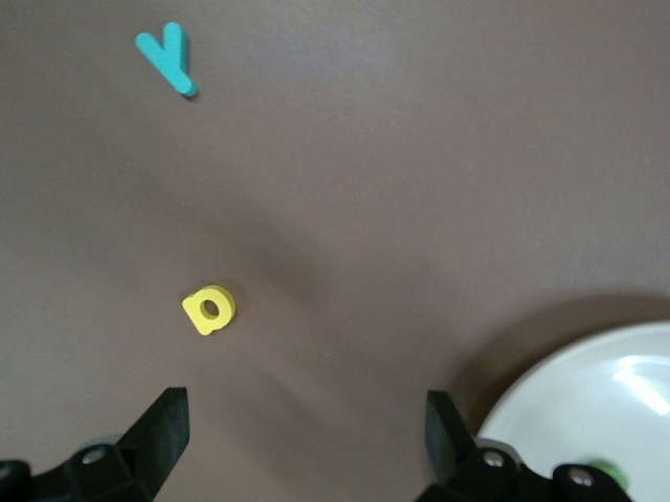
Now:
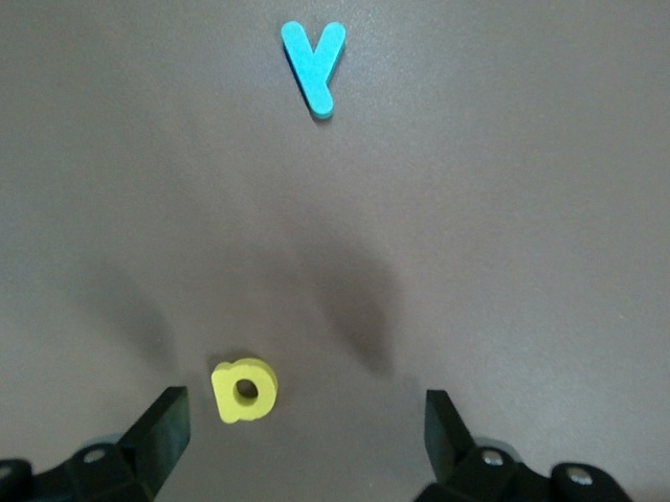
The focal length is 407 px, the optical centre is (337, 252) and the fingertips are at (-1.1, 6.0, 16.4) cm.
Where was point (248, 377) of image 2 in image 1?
[208, 297]
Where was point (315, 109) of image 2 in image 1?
[180, 90]
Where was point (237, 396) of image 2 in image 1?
[204, 313]
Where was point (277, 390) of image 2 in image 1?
[233, 303]
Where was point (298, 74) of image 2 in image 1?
[159, 69]
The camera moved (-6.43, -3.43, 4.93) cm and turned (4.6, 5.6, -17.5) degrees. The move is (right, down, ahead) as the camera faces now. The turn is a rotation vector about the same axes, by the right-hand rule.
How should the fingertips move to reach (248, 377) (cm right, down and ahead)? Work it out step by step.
In image 1: (208, 297)
Lens distortion: small
With the camera's turn undone = (208, 297) rotated by (-4.6, -5.6, 17.5) degrees = (149, 283)
Parallax in x = 149 - 248 = -99 px
Pixels from centre = 149 - 337 = -188 px
Depth = (focal length * move right - pixels from centre * move ahead) / parallax = (407 * (-6.43) - (-188) * 4.93) / (-99) = (-2617.01 - (-926.84)) / (-99) = -1690.17 / (-99) = 17.1 cm
Right of the camera = (x - centre x) * depth / focal length = (248 - 337) * 17.1 / 407 = -3.7 cm
Down from the camera = (y - centre y) * depth / focal length = (377 - 252) * 17.1 / 407 = 5.3 cm
From the fingertips = (right, down, depth) - fingertips = (-3.7, 5.3, 17.1) - (-1.1, 6.0, 16.4) = (-2.6, -0.7, 0.7) cm
Would the fingertips close on that exact spot? maybe
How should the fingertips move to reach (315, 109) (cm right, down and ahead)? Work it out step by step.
In image 1: (180, 90)
Lens distortion: small
With the camera's turn undone = (180, 90) rotated by (-4.6, -5.6, 17.5) degrees = (192, 76)
Parallax in x = 192 - 315 = -123 px
Pixels from centre = 192 - 337 = -145 px
Depth = (focal length * move right - pixels from centre * move ahead) / parallax = (407 * (-6.43) - (-145) * 4.93) / (-123) = (-2617.01 - (-714.85)) / (-123) = -1902.16 / (-123) = 15.5 cm
Right of the camera = (x - centre x) * depth / focal length = (315 - 337) * 15.5 / 407 = -0.8 cm
Down from the camera = (y - centre y) * depth / focal length = (109 - 252) * 15.5 / 407 = -5.4 cm
From the fingertips = (right, down, depth) - fingertips = (-0.8, -5.4, 15.5) - (-1.1, 6.0, 16.4) = (0.3, -11.4, -0.9) cm
Would the fingertips close on that exact spot? no
